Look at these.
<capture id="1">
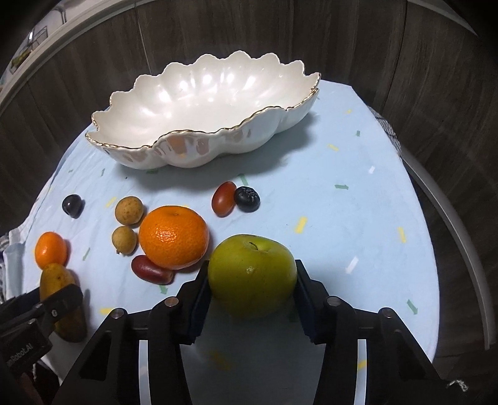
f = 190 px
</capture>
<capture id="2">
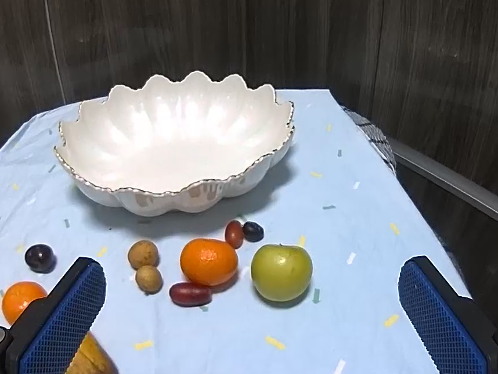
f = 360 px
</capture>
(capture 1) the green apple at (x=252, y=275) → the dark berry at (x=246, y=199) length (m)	0.07
